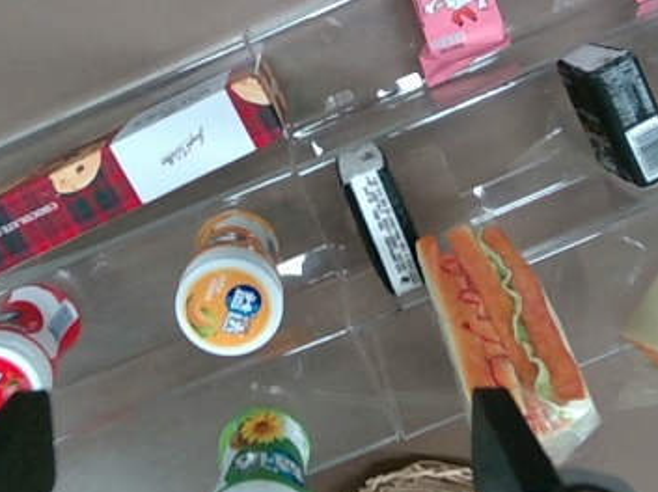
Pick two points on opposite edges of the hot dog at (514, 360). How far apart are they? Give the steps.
Real span: about 12.0 cm
Edge pixels: (461, 224), (552, 458)
Span in pixels = sqrt((552 - 461)^2 + (458 - 224)^2) = 251 px
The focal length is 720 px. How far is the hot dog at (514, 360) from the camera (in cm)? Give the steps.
Distance from the camera = focal length * real span / span in pixels = 720 * 12.0 / 251 = 34.4 cm
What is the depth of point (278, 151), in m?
0.509
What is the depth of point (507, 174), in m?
0.528
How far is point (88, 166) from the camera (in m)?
0.406
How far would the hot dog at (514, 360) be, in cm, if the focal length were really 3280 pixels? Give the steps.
Distance from the camera = focal length * real span / span in pixels = 3280 * 12.0 / 251 = 156.8 cm
